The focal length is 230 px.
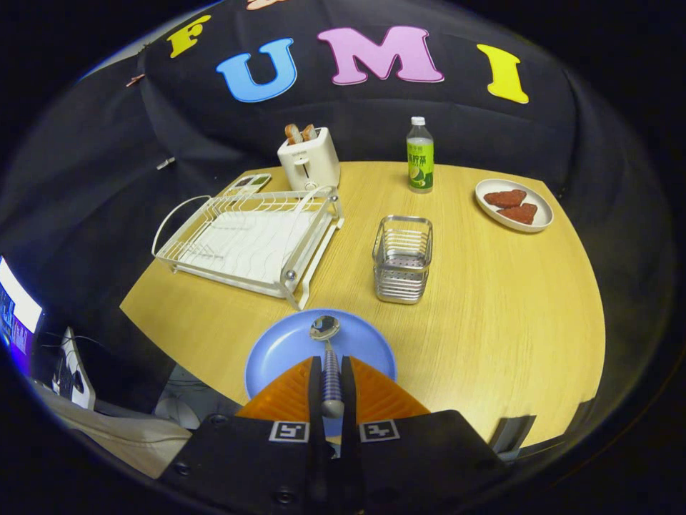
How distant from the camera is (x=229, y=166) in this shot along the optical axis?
2.983ft

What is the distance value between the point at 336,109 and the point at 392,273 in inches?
26.70

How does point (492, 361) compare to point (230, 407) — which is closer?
point (492, 361)

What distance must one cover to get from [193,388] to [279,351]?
1.265 m

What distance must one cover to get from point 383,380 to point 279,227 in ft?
1.511

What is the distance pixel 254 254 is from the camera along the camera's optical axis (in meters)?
0.459

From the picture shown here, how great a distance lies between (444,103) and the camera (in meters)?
0.514

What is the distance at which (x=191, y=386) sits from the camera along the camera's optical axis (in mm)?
966

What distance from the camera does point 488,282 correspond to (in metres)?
0.322

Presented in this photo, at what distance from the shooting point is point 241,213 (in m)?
0.586

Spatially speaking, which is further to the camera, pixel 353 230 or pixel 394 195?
pixel 394 195

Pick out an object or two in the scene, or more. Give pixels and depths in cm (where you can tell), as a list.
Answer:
- bottle (420, 157): 45.2 cm
- spoon (329, 357)
- plate (289, 347): 29.7 cm

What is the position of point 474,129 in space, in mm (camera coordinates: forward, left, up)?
(553, -425, 473)

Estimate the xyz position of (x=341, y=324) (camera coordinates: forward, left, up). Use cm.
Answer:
(30.4, 0.2, -10.3)

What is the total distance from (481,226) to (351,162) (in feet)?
1.583

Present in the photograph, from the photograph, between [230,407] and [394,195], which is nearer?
[394,195]

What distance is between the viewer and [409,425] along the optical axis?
0.197ft

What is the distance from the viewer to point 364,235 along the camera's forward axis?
0.453 metres
